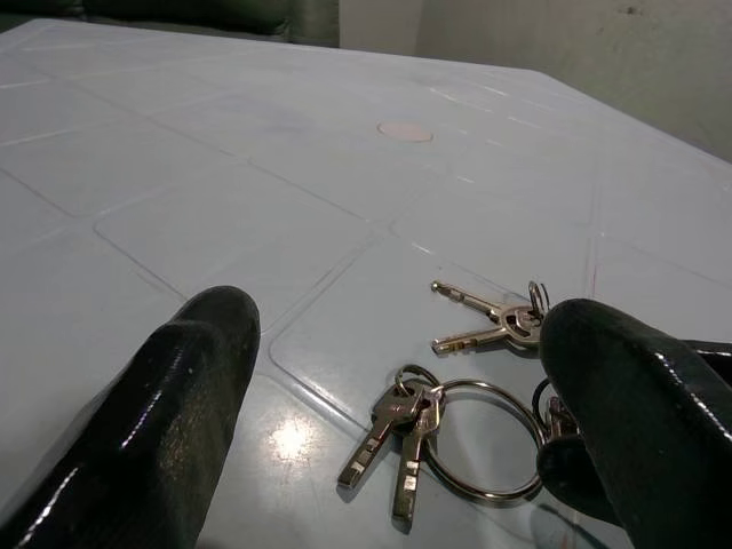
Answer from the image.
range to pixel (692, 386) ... 0.065 meters
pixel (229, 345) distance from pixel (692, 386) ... 0.071 meters
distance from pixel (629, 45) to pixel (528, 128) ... 0.602 meters
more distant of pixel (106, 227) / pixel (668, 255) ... Pixel (668, 255)
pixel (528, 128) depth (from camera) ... 0.479 meters
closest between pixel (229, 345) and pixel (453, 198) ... Pixel (229, 345)
